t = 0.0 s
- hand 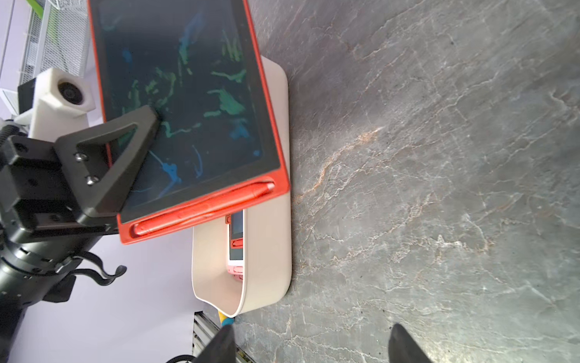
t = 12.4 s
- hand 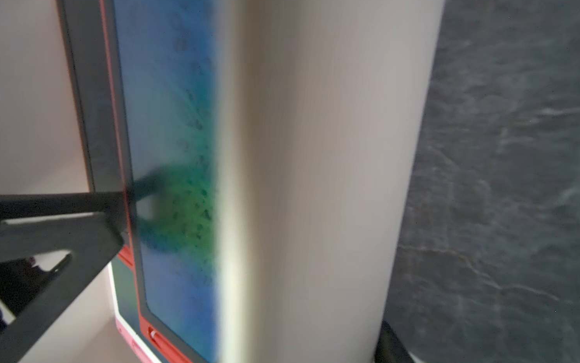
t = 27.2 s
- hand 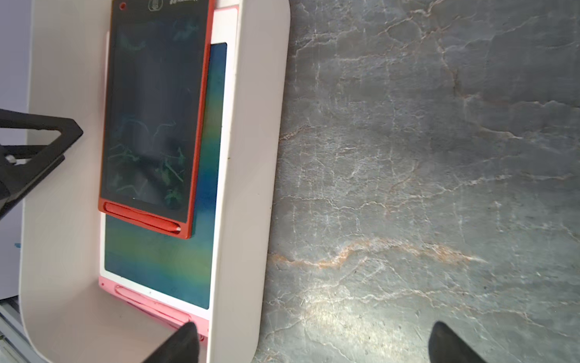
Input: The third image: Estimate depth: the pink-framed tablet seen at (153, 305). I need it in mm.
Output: About 286 mm
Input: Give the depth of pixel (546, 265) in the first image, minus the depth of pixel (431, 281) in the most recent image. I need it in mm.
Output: -36 mm
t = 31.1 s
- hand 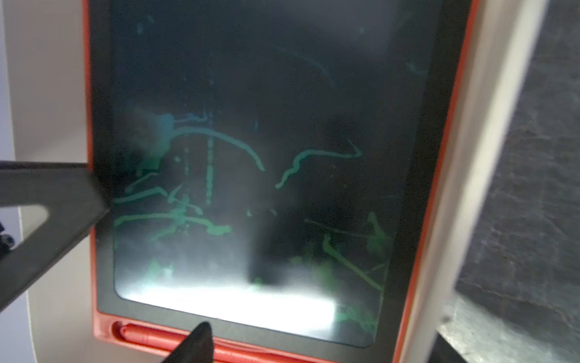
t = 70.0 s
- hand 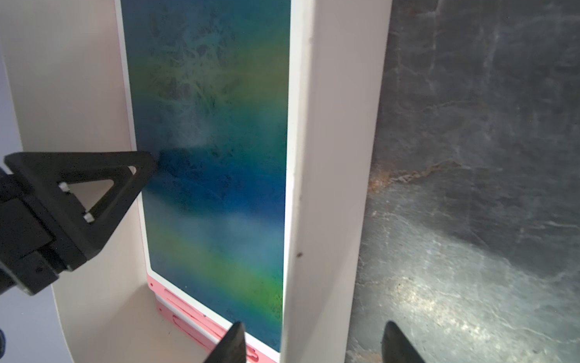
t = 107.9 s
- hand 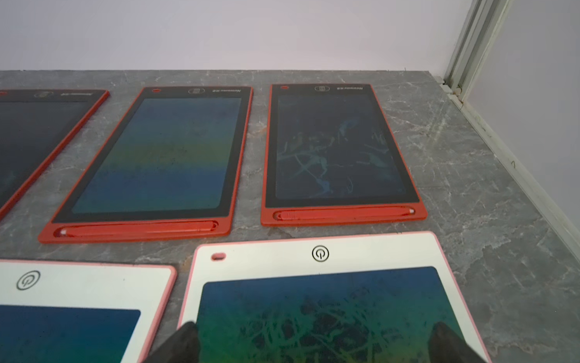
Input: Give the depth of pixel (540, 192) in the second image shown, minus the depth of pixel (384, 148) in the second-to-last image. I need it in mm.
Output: -64 mm
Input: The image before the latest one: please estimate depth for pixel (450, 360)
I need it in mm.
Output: About 122 mm
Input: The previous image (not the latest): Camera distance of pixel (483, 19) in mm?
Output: About 96 mm
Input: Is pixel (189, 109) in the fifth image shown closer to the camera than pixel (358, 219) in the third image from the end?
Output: No
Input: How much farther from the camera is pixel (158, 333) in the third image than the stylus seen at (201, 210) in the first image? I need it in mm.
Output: 107 mm
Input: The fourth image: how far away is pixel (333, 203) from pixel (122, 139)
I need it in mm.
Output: About 78 mm
